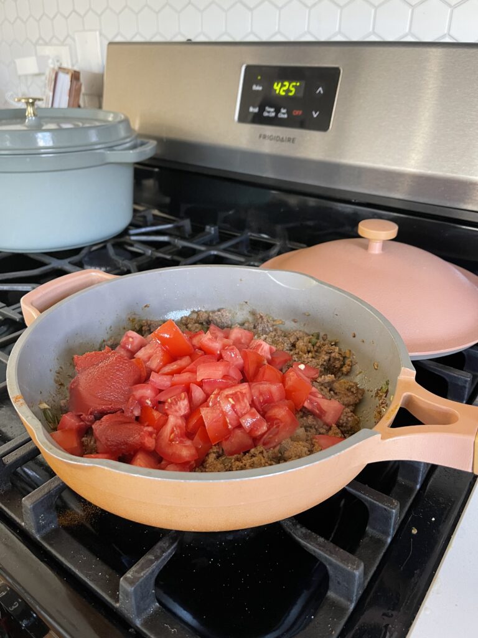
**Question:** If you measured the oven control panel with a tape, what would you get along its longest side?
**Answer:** 11.8 centimeters

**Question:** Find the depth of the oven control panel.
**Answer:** 101.0 centimeters

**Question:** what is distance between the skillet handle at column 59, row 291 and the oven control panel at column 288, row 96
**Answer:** 41.7 centimeters

